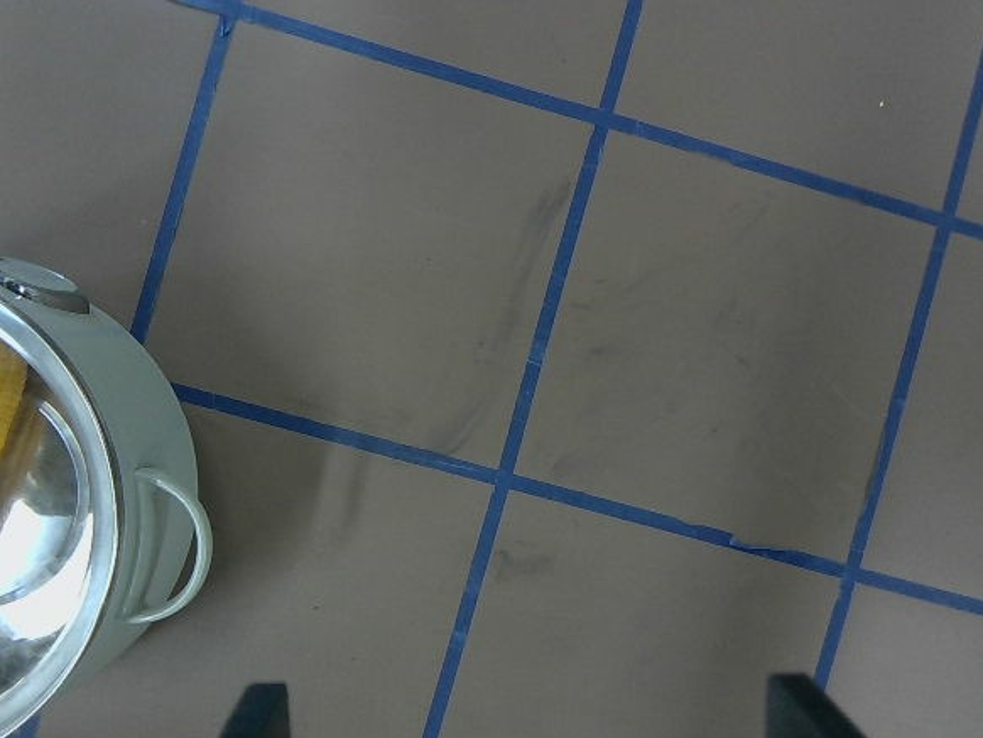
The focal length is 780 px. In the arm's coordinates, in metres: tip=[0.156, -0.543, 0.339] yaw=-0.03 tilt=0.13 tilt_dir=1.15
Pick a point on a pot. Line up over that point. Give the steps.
Pot: pixel (17, 607)
Going straight down, the gripper lands at: (458, 513)
Error right in the image ~ -0.241 m
Error up in the image ~ -0.038 m
Image right, in the arm's axes = (cos(yaw), sin(yaw)) = (cos(-0.03), sin(-0.03)) = (1.000, -0.030)
Image up, in the arm's axes = (-sin(yaw), cos(yaw)) = (0.030, 1.000)
Move = error right * image right + error up * image up = -0.241 * (1.000, -0.030) + (-0.038) * (0.030, 1.000) = (-0.242, -0.031) m
New position = tip + move = (0.156, -0.543) + (-0.242, -0.031) = (-0.086, -0.574) m
Length of the move = sqrt((-0.242)**2 + (-0.031)**2) = 0.244 m
Lined up to begin with (within 0.02 m)? 0.244 >= 0.02, so no
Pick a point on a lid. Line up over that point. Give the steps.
Lid: pixel (17, 502)
Going straight down, the gripper lands at: (458, 513)
Error right in the image ~ -0.246 m
Error up in the image ~ 0.018 m
Image right, in the arm's axes = (cos(yaw), sin(yaw)) = (cos(-0.03), sin(-0.03)) = (1.000, -0.030)
Image up, in the arm's axes = (-sin(yaw), cos(yaw)) = (0.030, 1.000)
Move = error right * image right + error up * image up = -0.246 * (1.000, -0.030) + 0.018 * (0.030, 1.000) = (-0.245, 0.025) m
New position = tip + move = (0.156, -0.543) + (-0.245, 0.025) = (-0.089, -0.518) m
Length of the move = sqrt((-0.245)**2 + 0.025**2) = 0.246 m
Lined up to begin with (within 0.02 m)? 0.246 >= 0.02, so no
